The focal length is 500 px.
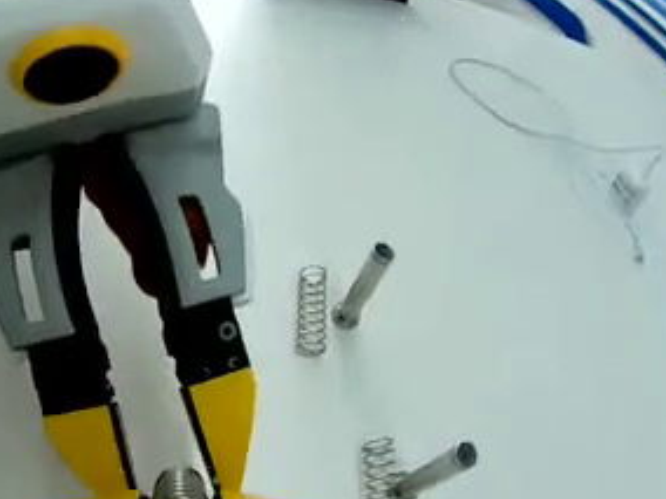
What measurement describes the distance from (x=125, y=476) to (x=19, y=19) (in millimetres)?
125

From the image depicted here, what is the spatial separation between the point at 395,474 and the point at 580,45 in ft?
3.44

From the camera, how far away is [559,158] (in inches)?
19.91

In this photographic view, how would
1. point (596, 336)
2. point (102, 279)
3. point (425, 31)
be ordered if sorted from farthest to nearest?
point (425, 31), point (596, 336), point (102, 279)

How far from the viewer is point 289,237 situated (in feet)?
0.99

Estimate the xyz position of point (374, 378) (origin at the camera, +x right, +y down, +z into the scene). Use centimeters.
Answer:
(2.4, 6.8, 25.9)

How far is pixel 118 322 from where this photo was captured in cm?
23.0

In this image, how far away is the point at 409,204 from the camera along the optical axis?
1.186ft

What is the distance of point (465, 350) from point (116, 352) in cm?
20.0

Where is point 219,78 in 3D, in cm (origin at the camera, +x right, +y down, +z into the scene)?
(-9.2, -14.9, 40.2)

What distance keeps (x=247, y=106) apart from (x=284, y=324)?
7.91 inches

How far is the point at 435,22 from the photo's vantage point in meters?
0.67

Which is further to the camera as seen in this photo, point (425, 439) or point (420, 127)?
point (420, 127)

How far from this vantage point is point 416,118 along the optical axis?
0.45 meters

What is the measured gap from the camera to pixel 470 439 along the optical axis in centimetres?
25.3

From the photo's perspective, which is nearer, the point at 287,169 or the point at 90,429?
the point at 90,429

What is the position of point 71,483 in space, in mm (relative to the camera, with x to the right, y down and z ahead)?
(-105, 102, 172)

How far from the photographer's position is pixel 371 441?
0.769 ft

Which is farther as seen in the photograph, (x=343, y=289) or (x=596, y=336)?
(x=596, y=336)

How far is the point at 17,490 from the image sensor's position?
0.16m

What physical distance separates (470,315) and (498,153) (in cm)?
21.1

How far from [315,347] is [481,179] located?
0.24 m

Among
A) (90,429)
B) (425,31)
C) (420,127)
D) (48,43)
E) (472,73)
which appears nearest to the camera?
(48,43)
